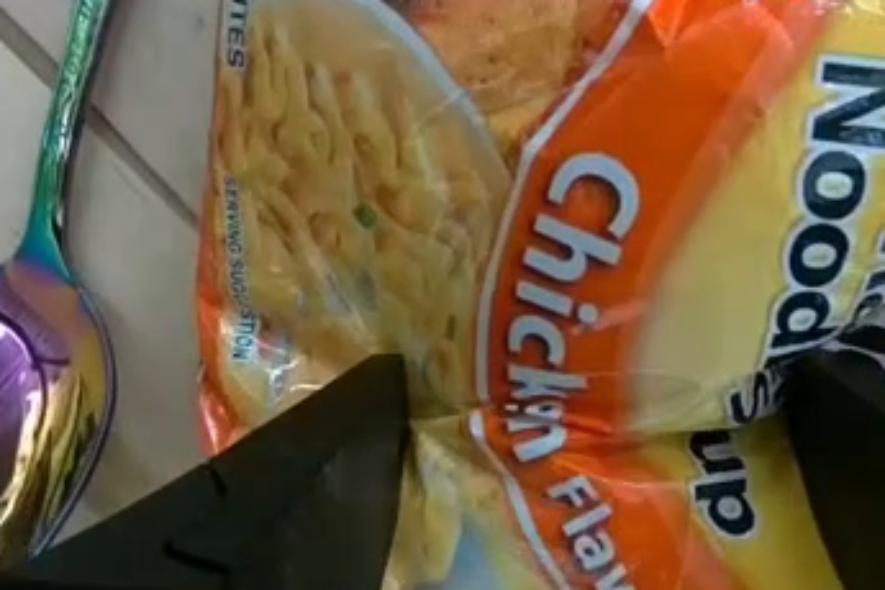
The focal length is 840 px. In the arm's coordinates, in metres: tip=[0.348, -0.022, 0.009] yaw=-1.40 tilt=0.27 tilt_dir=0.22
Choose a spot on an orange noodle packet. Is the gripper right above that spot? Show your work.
Orange noodle packet: pixel (663, 60)
Going straight down, the gripper lands at: (618, 399)
Error right in the picture ≈ 0.002 m
Error up in the picture ≈ 0.040 m
Picture right, in the arm's axes = (cos(yaw), sin(yaw)) = (cos(-1.40), sin(-1.40)) = (0.170, -0.985)
Picture up, in the arm's axes = (-sin(yaw), cos(yaw)) = (0.985, 0.170)
Move = error right × picture right + error up × picture up = 0.002 × (0.170, -0.985) + 0.040 × (0.985, 0.170) = (0.040, 0.005) m
New position = tip + move = (0.348, -0.022) + (0.040, 0.005) = (0.388, -0.017) m
Distance to move = √(0.040² + 0.005²) = 0.040 m
Lined up (within 0.02 m)? 0.040 ≥ 0.02, so no
